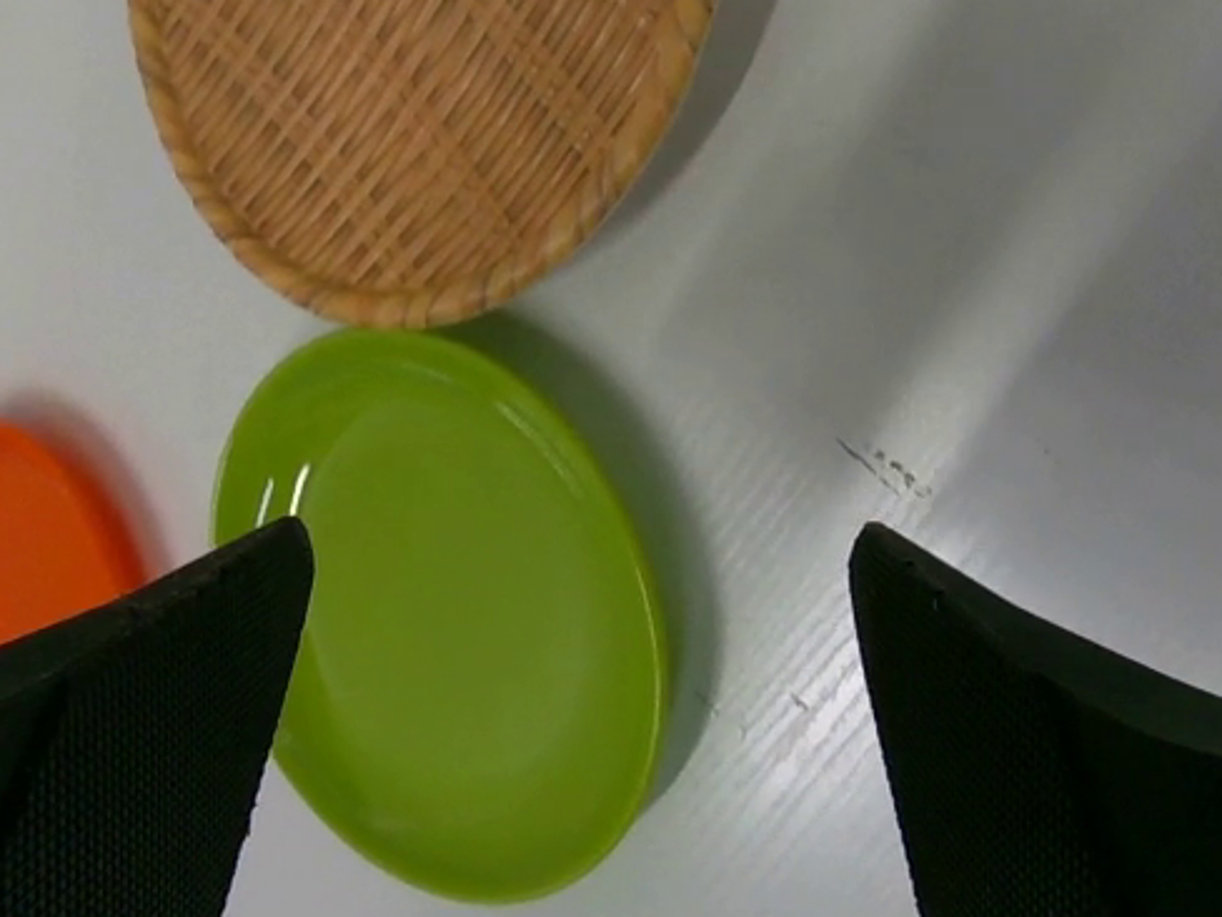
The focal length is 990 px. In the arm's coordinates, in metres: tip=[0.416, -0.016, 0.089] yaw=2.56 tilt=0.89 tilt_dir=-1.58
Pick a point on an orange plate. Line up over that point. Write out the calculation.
Orange plate: at (18, 534)
Going straight down, the gripper lands at: (777, 468)
Gap right in the image ≈ -0.297 m
Gap up in the image ≈ -0.058 m
Image right, in the arm's axes = (cos(yaw), sin(yaw)) = (cos(2.56), sin(2.56)) = (-0.836, 0.549)
Image up, in the arm's axes = (-sin(yaw), cos(yaw)) = (-0.549, -0.836)
Move = gap right × image right + gap up × image up = -0.297 × (-0.836, 0.549) + (-0.058) × (-0.549, -0.836) = (0.280, -0.115) m
Goal = tip + move = (0.416, -0.016) + (0.280, -0.115) = (0.696, -0.131) m
Distance to move = √(0.280² + (-0.115)²) = 0.303 m
Lined up before the move (within 0.02 m)? 0.303 ≥ 0.02, so no
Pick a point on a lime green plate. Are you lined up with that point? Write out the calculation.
Lime green plate: at (474, 710)
Going straight down, the gripper lands at: (777, 468)
Gap right in the image ≈ -0.079 m
Gap up in the image ≈ -0.072 m
Image right, in the arm's axes = (cos(yaw), sin(yaw)) = (cos(2.56), sin(2.56)) = (-0.836, 0.549)
Image up, in the arm's axes = (-sin(yaw), cos(yaw)) = (-0.549, -0.836)
Move = gap right × image right + gap up × image up = -0.079 × (-0.836, 0.549) + (-0.072) × (-0.549, -0.836) = (0.106, 0.017) m
Goal = tip + move = (0.416, -0.016) + (0.106, 0.017) = (0.522, 0.001) m
Distance to move = √(0.106² + 0.017²) = 0.107 m
Lined up (within 0.02 m)? 0.107 ≥ 0.02, so no
